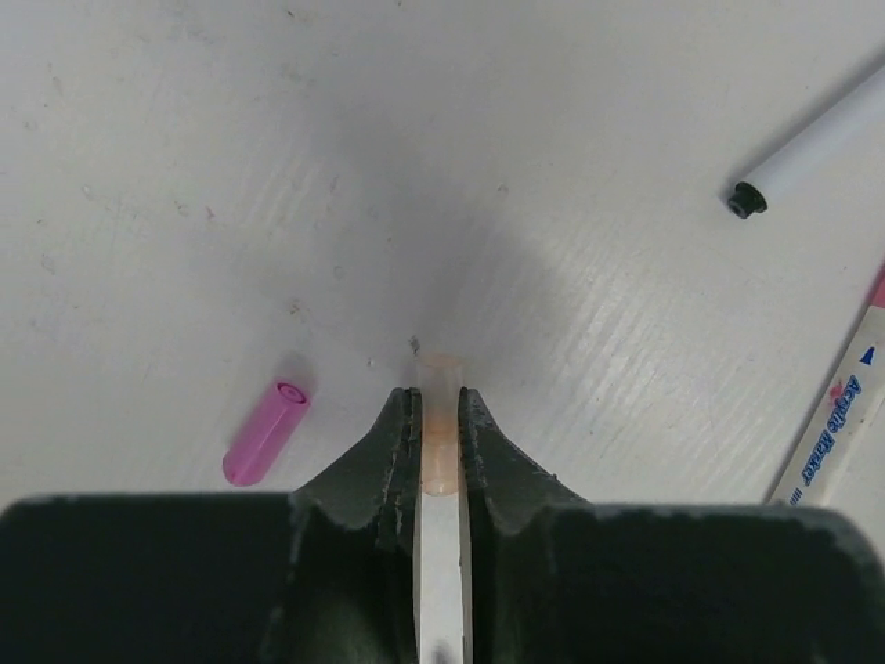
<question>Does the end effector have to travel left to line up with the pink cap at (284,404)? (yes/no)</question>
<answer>yes</answer>
